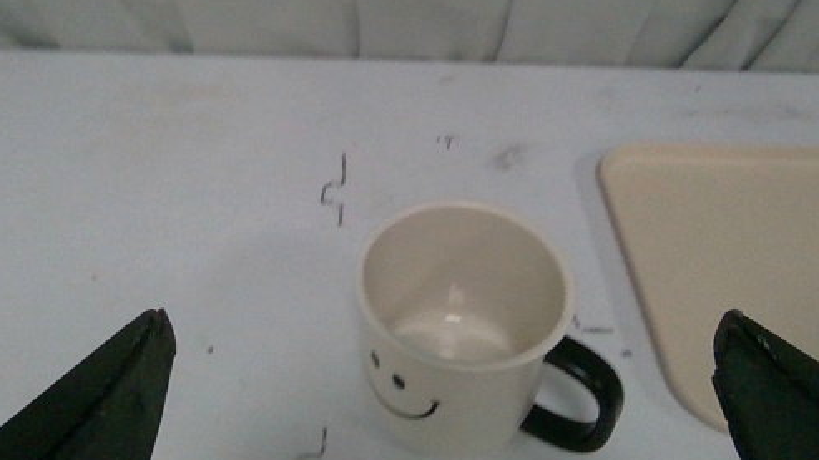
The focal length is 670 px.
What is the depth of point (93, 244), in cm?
41.7
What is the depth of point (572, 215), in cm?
44.1
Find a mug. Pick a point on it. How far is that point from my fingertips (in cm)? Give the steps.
Where the fingertips would meet: pixel (426, 315), depth: about 10.2 cm
Mug: pixel (465, 306), depth: about 37.0 cm
Forward = object depth - fingertip depth = 37.0 - 10.2 = 26.8 cm
Right of the fingertips: about 4.6 cm
Down from the fingertips: about 5.1 cm
Total distance = sqrt(forward^2 + right^2 + down^2) = sqrt(26.8^2 + 4.6^2 + 5.1^2) = 27.7 cm
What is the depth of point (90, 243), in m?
0.42
